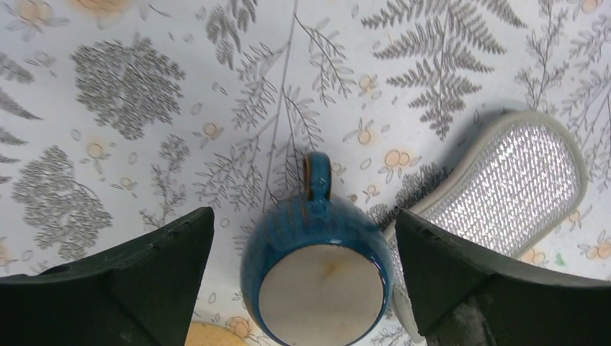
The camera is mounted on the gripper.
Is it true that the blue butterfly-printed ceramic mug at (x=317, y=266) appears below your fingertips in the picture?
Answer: Yes.
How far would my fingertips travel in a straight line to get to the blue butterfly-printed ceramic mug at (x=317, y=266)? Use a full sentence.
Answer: Right now, the blue butterfly-printed ceramic mug at (x=317, y=266) is 1.0 in from the gripper tips.
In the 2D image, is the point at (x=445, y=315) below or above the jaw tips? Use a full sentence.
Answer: In the 2D image, the point at (x=445, y=315) is below the jaw tips.
